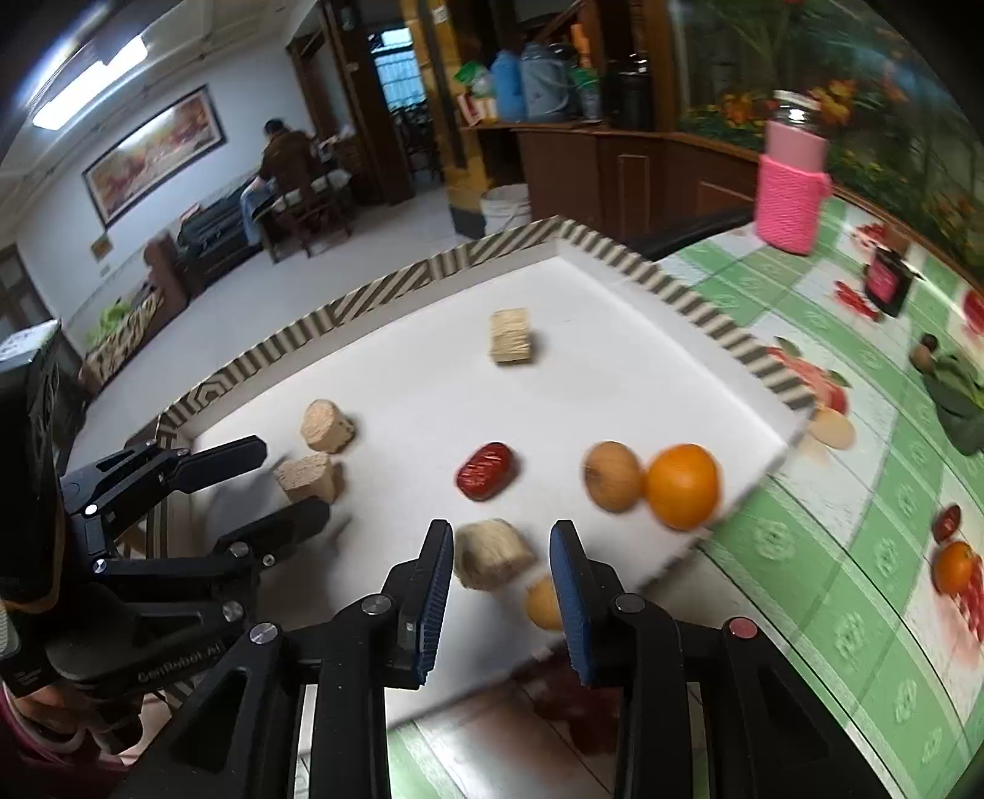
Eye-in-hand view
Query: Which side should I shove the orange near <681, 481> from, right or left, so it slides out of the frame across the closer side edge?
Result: left
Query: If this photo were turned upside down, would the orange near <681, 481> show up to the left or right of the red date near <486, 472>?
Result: left
